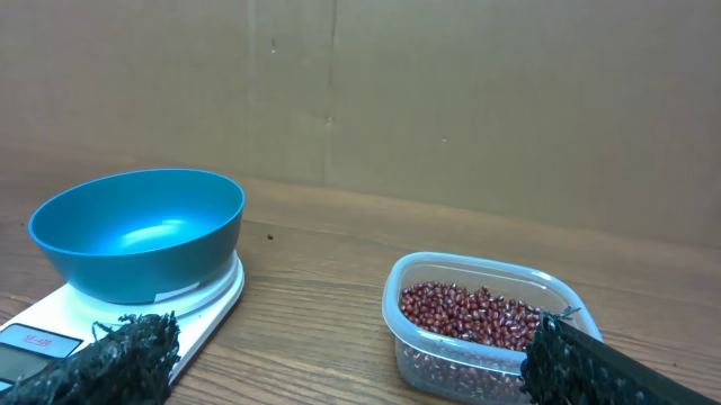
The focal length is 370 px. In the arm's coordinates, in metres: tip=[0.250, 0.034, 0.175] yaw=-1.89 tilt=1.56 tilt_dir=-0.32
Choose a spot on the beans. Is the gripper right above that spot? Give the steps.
Beans: pixel (473, 313)
Going straight down, the gripper lands: below the image
Gap right in the image ~ 0.108 m
Gap up in the image ~ 0.166 m
Image right, in the arm's axes = (cos(yaw), sin(yaw)) = (cos(-1.89), sin(-1.89)) = (-0.314, -0.949)
Image up, in the arm's axes = (-sin(yaw), cos(yaw)) = (0.949, -0.314)
Move = gap right * image right + gap up * image up = 0.108 * (-0.314, -0.949) + 0.166 * (0.949, -0.314) = (0.124, -0.155) m
Target = tip + move = (0.250, 0.034) + (0.124, -0.155) = (0.374, -0.121) m
Distance to move = sqrt(0.124**2 + (-0.155)**2) = 0.198 m
Lined up (within 0.02 m)? 0.198 >= 0.02, so no
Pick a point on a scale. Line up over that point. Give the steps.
Scale: pixel (208, 295)
Going straight down, the gripper lands: below the image
Gap right in the image ~ -0.118 m
Gap up in the image ~ 0.180 m
Image right, in the arm's axes = (cos(yaw), sin(yaw)) = (cos(-1.89), sin(-1.89)) = (-0.314, -0.949)
Image up, in the arm's axes = (-sin(yaw), cos(yaw)) = (0.949, -0.314)
Move = gap right * image right + gap up * image up = -0.118 * (-0.314, -0.949) + 0.180 * (0.949, -0.314) = (0.208, 0.055) m
Target = tip + move = (0.250, 0.034) + (0.208, 0.055) = (0.458, 0.089) m
Distance to move = sqrt(0.208**2 + 0.055**2) = 0.215 m
Lined up before moving (within 0.02 m)? 0.215 >= 0.02, so no
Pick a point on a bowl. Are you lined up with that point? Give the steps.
Bowl: pixel (134, 230)
Going straight down, the gripper lands: below the image
Gap right in the image ~ -0.224 m
Gap up in the image ~ 0.256 m
Image right, in the arm's axes = (cos(yaw), sin(yaw)) = (cos(-1.89), sin(-1.89)) = (-0.314, -0.949)
Image up, in the arm's axes = (-sin(yaw), cos(yaw)) = (0.949, -0.314)
Move = gap right * image right + gap up * image up = -0.224 * (-0.314, -0.949) + 0.256 * (0.949, -0.314) = (0.313, 0.132) m
Target = tip + move = (0.250, 0.034) + (0.313, 0.132) = (0.563, 0.166) m
Distance to move = sqrt(0.313**2 + 0.132**2) = 0.340 m
Lined up (within 0.02 m)? 0.340 >= 0.02, so no
